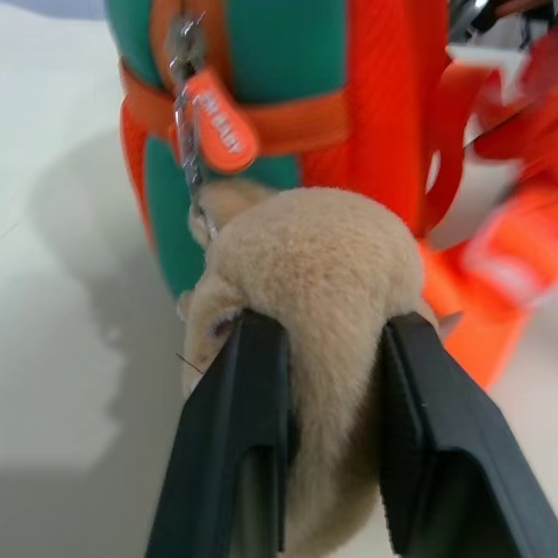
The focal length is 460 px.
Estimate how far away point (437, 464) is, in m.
0.061
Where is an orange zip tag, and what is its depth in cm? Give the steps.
Pixel: (228, 138)
Opposite edges: (191, 77), (244, 169)
Size in pixels = √((244 − 191)² + (169 − 77)²) = 106 px
Physical size ≈ 2.7 cm
Depth = focal length × physical size / size in pixels = 460 × 2.7 / 106 = 11.7 cm
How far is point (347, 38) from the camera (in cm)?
11.1
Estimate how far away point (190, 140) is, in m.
0.117
